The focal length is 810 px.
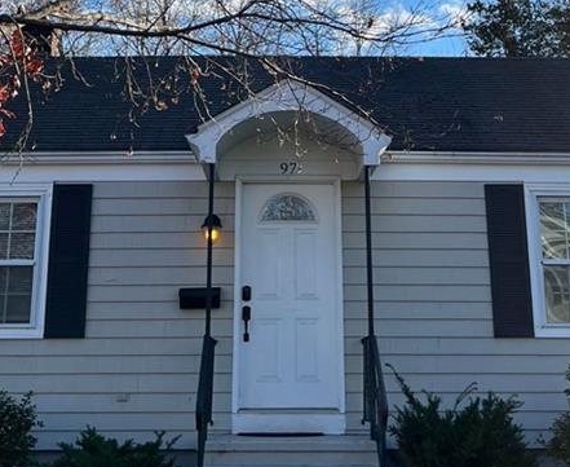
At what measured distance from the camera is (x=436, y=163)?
8494 mm

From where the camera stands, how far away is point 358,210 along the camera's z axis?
27.3ft

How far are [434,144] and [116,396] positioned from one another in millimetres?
4174

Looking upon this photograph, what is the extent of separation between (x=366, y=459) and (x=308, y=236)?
240 cm

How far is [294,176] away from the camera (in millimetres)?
8264

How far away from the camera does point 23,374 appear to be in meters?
7.89

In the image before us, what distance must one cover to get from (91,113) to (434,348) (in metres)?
4.57

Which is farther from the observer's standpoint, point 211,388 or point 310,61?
point 310,61

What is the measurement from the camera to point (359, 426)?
774 centimetres

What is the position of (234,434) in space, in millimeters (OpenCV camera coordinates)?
(-479, 1904, 7576)

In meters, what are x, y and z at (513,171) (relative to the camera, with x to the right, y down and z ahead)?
(2.38, -0.64, 8.47)

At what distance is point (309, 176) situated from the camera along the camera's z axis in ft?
27.1

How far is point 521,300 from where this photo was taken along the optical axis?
318 inches

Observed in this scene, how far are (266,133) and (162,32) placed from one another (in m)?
3.50

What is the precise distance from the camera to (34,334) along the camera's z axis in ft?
26.1

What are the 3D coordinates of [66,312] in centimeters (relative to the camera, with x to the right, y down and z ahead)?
(-217, 79, 798)

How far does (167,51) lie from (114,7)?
1.35 ft

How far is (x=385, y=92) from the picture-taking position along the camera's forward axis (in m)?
9.67

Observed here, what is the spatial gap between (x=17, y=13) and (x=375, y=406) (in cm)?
425
